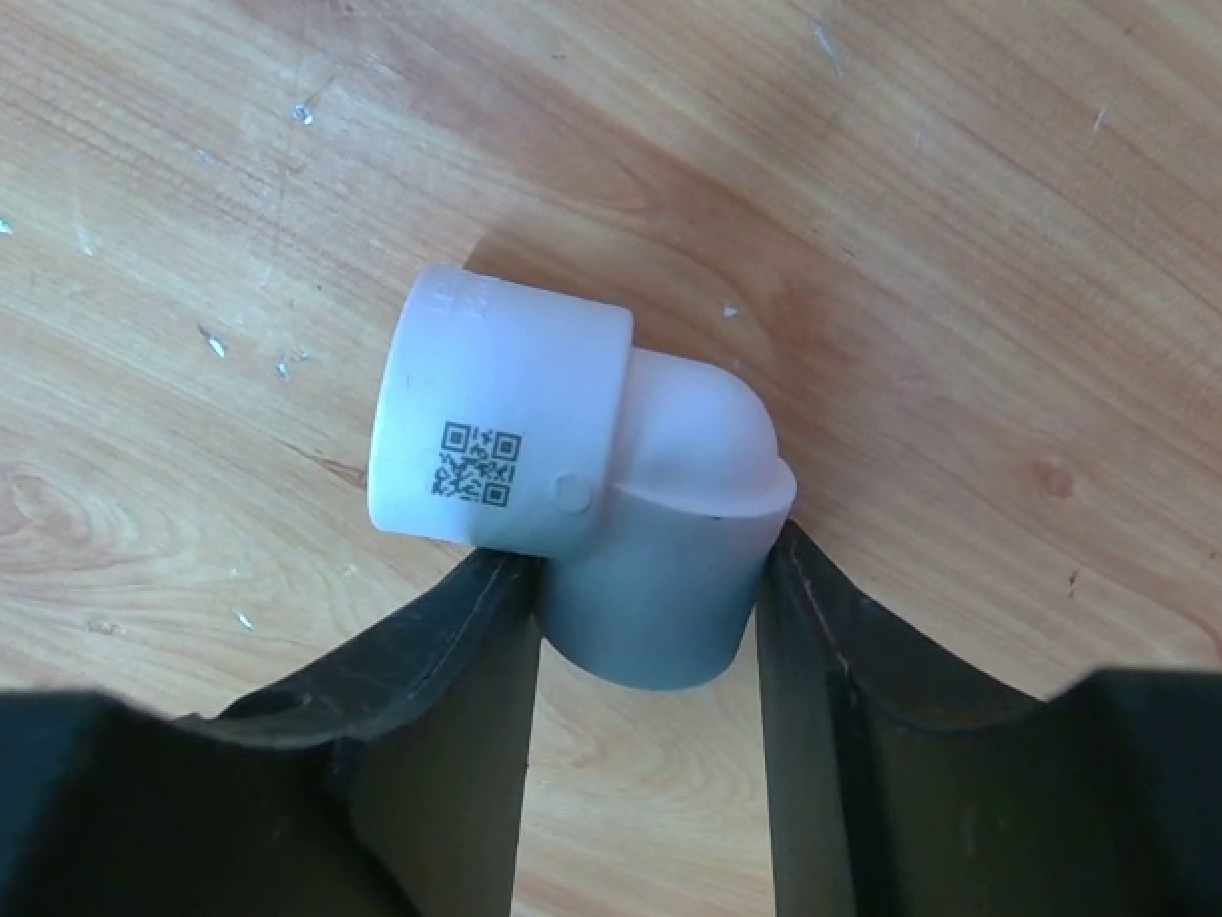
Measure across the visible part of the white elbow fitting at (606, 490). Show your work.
Physical size: about 5.6 cm
Endpoints: (378, 405), (767, 551)
Size in pixels = sqrt((767 - 378)^2 + (551 - 405)^2) = 415 px
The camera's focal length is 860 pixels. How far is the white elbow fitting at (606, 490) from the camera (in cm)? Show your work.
Depth = focal length * physical size / size in pixels = 860 * 5.6 / 415 = 11.6 cm
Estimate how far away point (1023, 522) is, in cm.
15.0
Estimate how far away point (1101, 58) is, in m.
0.12
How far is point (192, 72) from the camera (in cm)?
12.0
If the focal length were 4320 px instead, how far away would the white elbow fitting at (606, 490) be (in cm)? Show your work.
Depth = focal length * physical size / size in pixels = 4320 * 5.6 / 415 = 58.3 cm
